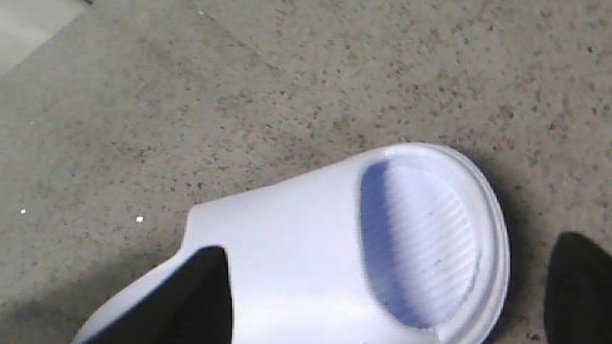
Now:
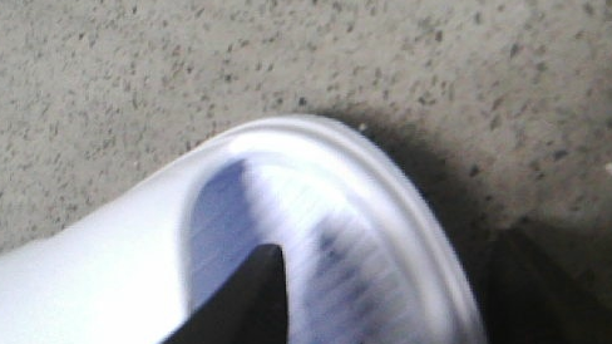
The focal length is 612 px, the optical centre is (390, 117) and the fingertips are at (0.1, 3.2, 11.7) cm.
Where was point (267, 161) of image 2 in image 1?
[404, 163]
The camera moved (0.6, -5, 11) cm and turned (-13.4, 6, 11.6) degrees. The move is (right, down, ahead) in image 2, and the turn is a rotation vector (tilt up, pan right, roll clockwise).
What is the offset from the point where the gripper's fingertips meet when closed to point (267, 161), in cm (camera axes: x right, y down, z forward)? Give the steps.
In image 1: (404, 163)
Lens distortion: small
Without the rotation = (404, 163) rotated by (13.4, -6, -11.6) degrees = (334, 22)
Disparity in y = 22 - 161 = -139 px
Pixels from centre = 22 - 117 = -95 px
Depth = (focal length × move down - pixels from centre × move ahead) / disparity = (612 × (-5) - (-95) × 11) / (-139) = (-3060 - (-1045)) / (-139) = -2015 / (-139) = 14.5 cm
Right of the camera = (x - centre x) × depth / focal length = (267 - 390) × 14.5 / 612 = -2.9 cm
Down from the camera = (y - centre y) × depth / focal length = (161 - 117) × 14.5 / 612 = 1.0 cm
From the fingertips = (right, down, depth) - fingertips = (-2.9, 1.0, 14.5) - (0.1, 3.2, 11.7) = (-3.0, -2.2, 2.8) cm
Is that point where the fingertips would close? no
